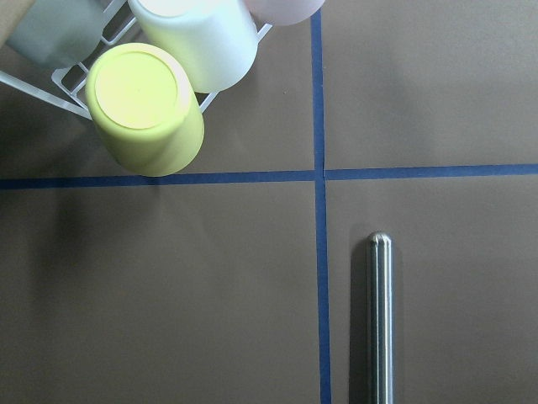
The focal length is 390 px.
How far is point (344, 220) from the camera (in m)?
0.363
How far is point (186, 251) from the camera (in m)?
0.369
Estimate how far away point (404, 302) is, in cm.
36.1
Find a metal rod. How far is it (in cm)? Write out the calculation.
Pixel: (380, 246)
Edges: (370, 318), (393, 318)
Size in pixels = 393 − 370 = 23 px
Real size ≈ 2.0 cm
Distance from the camera = focal length × real size ÷ size in pixels = 390 × 2.0 ÷ 23 = 33.9 cm
